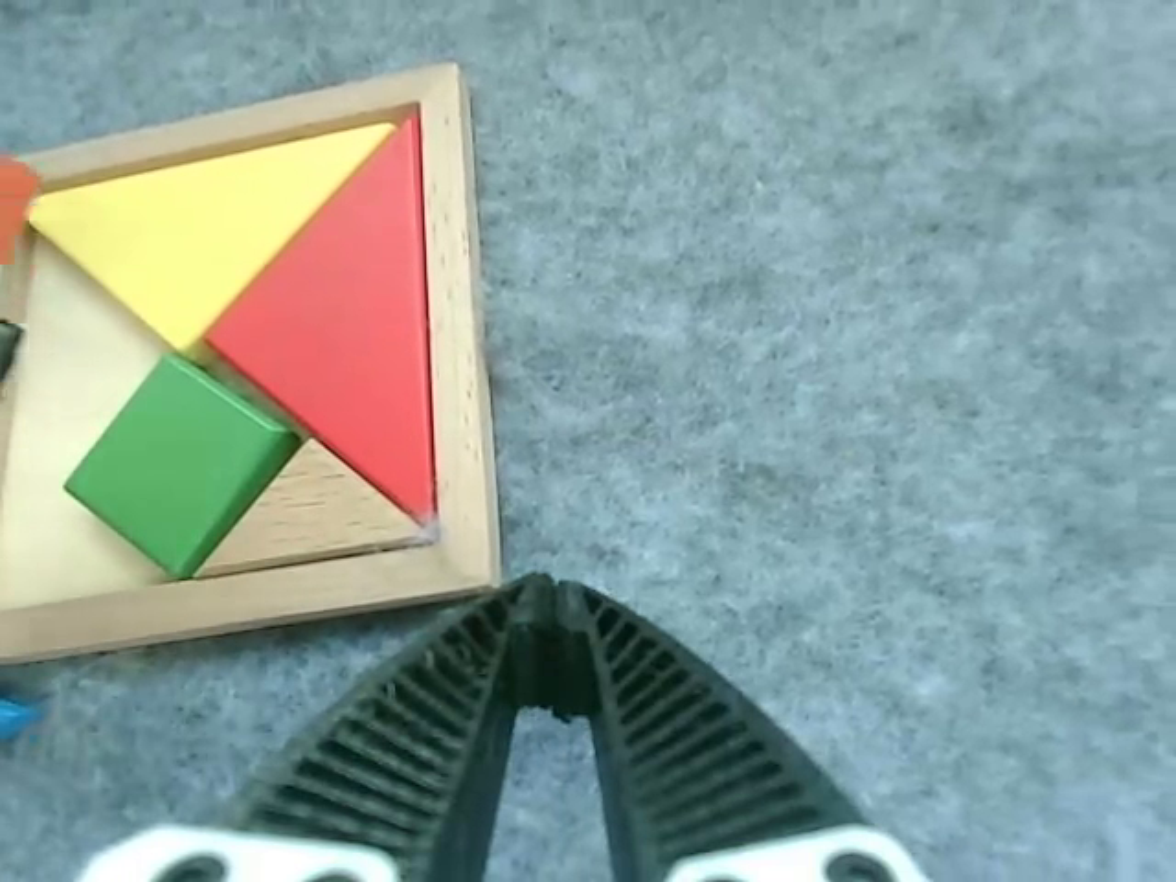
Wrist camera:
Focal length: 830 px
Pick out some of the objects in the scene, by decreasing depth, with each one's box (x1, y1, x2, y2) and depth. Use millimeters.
black plastic part: [0, 320, 24, 382], 183 mm
yellow triangle block: [29, 123, 393, 353], 178 mm
wooden puzzle tray: [0, 64, 500, 663], 168 mm
red triangle block: [206, 118, 435, 522], 164 mm
green block: [66, 356, 300, 579], 162 mm
blue block: [0, 700, 42, 741], 155 mm
wooden triangle block: [197, 441, 426, 577], 154 mm
black plastic part: [224, 575, 862, 882], 89 mm

